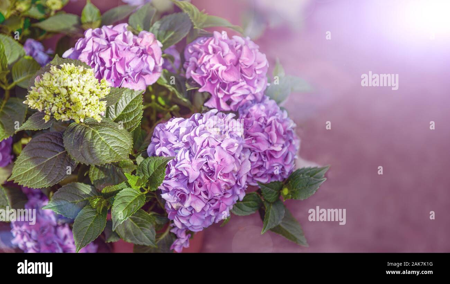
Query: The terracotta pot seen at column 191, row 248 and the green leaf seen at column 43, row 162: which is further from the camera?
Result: Probably the terracotta pot.
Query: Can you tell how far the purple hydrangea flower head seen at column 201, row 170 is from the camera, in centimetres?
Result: Roughly 72.1cm.
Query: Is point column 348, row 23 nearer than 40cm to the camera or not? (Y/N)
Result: N.
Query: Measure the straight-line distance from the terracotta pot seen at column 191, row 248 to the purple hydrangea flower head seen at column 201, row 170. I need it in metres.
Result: approx 0.251m
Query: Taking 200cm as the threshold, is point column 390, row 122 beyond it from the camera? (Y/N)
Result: N.
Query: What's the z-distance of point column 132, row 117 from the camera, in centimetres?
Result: Depth: 76.5cm.
